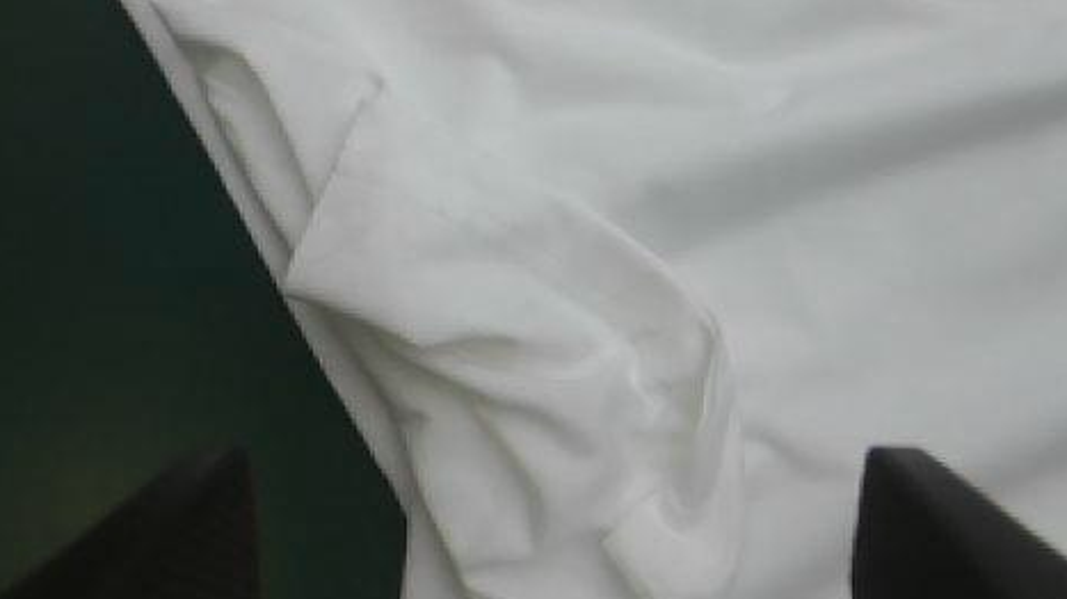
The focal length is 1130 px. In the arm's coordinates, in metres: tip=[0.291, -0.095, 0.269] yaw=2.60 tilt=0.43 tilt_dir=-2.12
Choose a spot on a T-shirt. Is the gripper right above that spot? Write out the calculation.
T-shirt: pixel (702, 120)
Going straight down, the gripper lands at: (561, 402)
Gap right in the image ~ 0.041 m
Gap up in the image ~ 0.074 m
Image right, in the arm's axes = (cos(yaw), sin(yaw)) = (cos(2.60), sin(2.60)) = (-0.857, 0.516)
Image up, in the arm's axes = (-sin(yaw), cos(yaw)) = (-0.516, -0.857)
Move = gap right * image right + gap up * image up = 0.041 * (-0.857, 0.516) + 0.074 * (-0.516, -0.857) = (-0.073, -0.042) m
Target = tip + move = (0.291, -0.095) + (-0.073, -0.042) = (0.218, -0.137) m
Length of the move = sqrt((-0.073)**2 + (-0.042)**2) = 0.084 m
Lined up (within 0.02 m)? 0.084 >= 0.02, so no
